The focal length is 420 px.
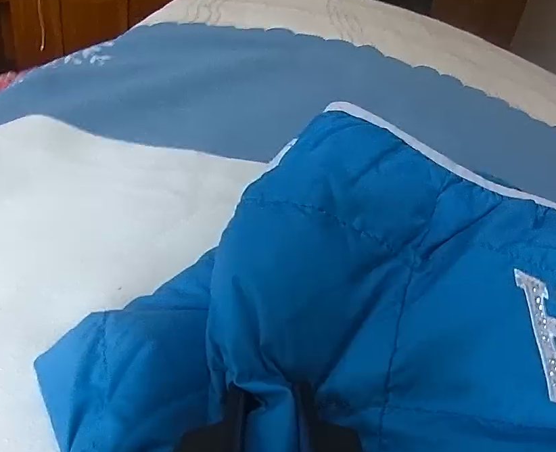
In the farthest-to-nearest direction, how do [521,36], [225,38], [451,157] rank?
[521,36] → [225,38] → [451,157]

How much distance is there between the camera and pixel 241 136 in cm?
27.6

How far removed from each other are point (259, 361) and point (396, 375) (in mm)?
45

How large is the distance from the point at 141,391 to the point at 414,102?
0.368 meters

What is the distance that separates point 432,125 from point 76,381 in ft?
1.123

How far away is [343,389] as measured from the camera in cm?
12.2

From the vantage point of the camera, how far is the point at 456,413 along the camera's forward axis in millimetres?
115

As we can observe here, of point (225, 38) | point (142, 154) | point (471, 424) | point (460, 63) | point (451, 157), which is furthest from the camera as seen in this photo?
point (460, 63)

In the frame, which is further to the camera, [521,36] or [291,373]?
[521,36]

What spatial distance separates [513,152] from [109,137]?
0.355 m

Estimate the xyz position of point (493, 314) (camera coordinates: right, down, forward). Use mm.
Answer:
(80, 30, 137)

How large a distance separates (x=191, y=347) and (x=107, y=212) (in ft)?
0.361

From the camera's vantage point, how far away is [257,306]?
0.126 metres

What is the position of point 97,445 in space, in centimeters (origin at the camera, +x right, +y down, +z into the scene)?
(-5.2, 6.0, 9.8)

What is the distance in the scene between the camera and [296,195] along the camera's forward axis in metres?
0.157

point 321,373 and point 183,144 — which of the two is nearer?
point 321,373

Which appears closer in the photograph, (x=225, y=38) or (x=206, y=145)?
(x=206, y=145)

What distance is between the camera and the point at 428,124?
35.2 cm

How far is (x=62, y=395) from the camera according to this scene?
11.3 centimetres

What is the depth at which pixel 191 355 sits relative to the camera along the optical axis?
12.1cm

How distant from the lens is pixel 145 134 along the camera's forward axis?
262 mm

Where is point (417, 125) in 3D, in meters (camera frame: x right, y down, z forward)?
(0.121, -0.091, 0.344)

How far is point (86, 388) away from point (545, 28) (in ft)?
8.598
